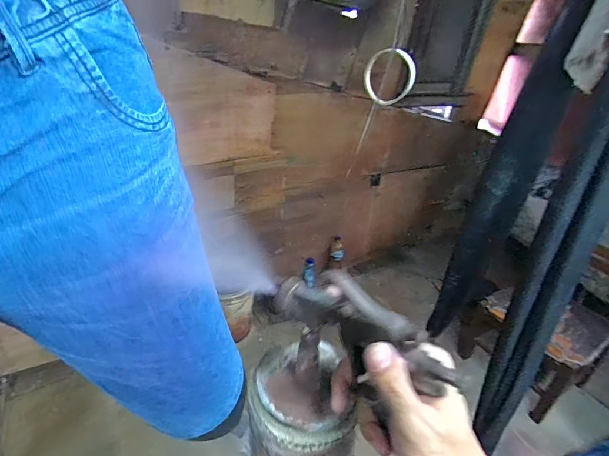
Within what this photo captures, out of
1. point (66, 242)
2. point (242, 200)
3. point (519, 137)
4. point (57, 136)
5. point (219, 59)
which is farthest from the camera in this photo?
point (242, 200)

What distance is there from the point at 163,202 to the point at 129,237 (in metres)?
0.049

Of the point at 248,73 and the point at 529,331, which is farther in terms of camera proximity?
the point at 248,73

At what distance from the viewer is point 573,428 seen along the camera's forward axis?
1.706 meters

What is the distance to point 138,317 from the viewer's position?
387 millimetres

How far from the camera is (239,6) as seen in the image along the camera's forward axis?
4.827 feet

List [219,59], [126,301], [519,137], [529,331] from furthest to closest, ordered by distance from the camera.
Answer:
[219,59]
[519,137]
[529,331]
[126,301]

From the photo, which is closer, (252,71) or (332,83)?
(252,71)

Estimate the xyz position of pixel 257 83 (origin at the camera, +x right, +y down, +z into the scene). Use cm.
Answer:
(-21.1, -63.4, 165.3)

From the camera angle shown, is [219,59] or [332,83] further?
[332,83]

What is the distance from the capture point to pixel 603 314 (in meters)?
2.071

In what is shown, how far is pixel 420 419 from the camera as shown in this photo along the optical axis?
0.804ft

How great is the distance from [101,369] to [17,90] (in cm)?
31.2

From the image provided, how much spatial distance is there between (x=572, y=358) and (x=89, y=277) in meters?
1.944

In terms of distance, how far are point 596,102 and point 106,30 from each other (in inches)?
33.60

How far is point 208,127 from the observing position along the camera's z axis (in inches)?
67.10

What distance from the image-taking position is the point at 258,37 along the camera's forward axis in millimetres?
1590

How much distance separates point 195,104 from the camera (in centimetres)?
163.3

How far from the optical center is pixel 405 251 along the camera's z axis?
2.561m

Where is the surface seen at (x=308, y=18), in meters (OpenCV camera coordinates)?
(0.010, -0.905, 1.646)

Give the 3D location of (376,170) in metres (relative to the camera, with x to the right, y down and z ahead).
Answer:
(0.435, -0.360, 2.407)

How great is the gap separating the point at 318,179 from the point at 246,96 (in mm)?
798

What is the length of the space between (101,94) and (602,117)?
84.5 cm
